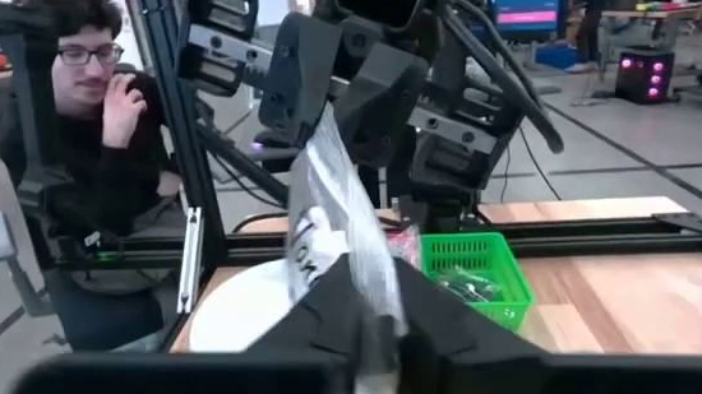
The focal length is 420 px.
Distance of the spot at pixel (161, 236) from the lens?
The spot at pixel (161, 236) lies at roughly 723 millimetres from the camera.
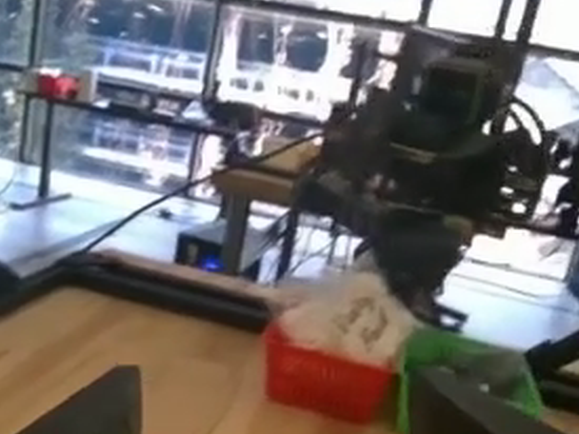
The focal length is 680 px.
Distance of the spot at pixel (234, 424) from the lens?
The spot at pixel (234, 424) lies at roughly 528 millimetres from the camera.
